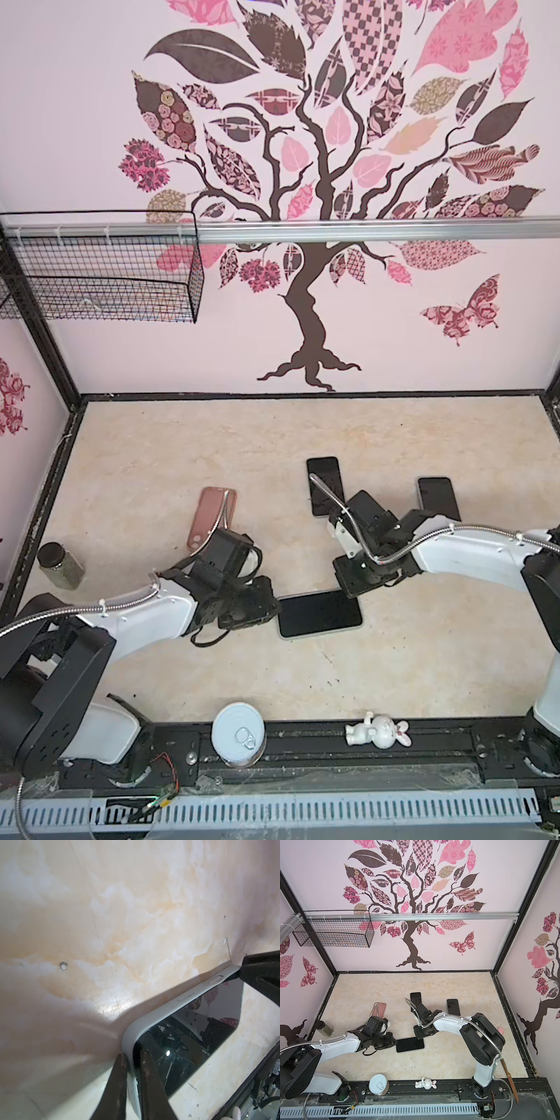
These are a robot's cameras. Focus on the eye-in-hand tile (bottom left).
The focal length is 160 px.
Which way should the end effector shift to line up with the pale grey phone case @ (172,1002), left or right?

right

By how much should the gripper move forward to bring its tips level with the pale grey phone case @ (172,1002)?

0.032m

